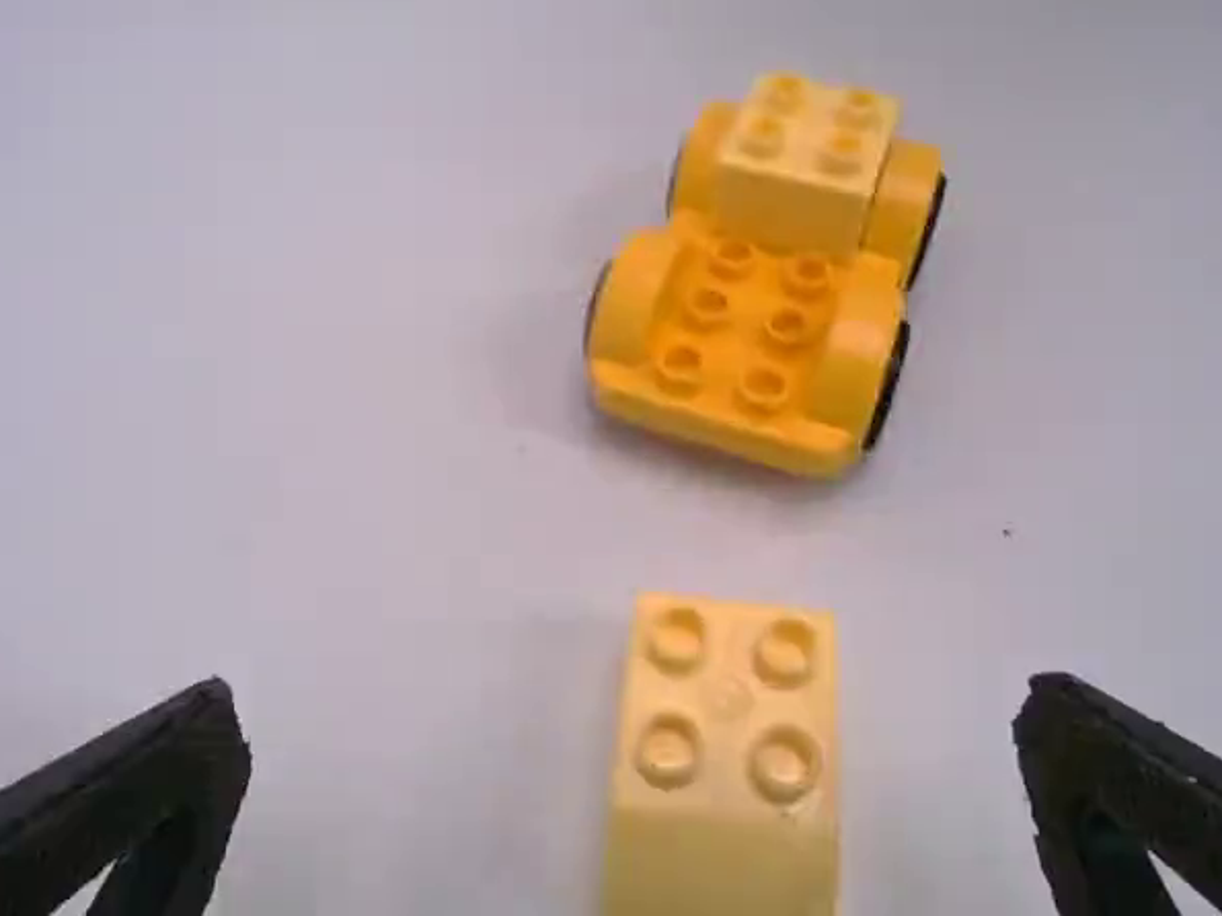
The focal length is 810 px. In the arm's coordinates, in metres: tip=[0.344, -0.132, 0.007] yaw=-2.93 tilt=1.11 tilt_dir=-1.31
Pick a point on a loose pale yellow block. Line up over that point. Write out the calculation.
Loose pale yellow block: pixel (726, 834)
Where the gripper would land: (647, 769)
Gap right in the image ≈ 0.009 m
Gap up in the image ≈ -0.008 m
Image right, in the arm's axes = (cos(yaw), sin(yaw)) = (cos(-2.93), sin(-2.93)) = (-0.978, -0.210)
Image up, in the arm's axes = (-sin(yaw), cos(yaw)) = (0.210, -0.978)
Move = gap right × image right + gap up × image up = 0.009 × (-0.978, -0.210) + (-0.008) × (0.210, -0.978) = (-0.010, 0.006) m
New position = tip + move = (0.344, -0.132) + (-0.010, 0.006) = (0.334, -0.126) m
Length of the move = √((-0.010)² + 0.006²) = 0.012 m
Lined up before the move (within 0.02 m)? 0.012 < 0.02, so yes
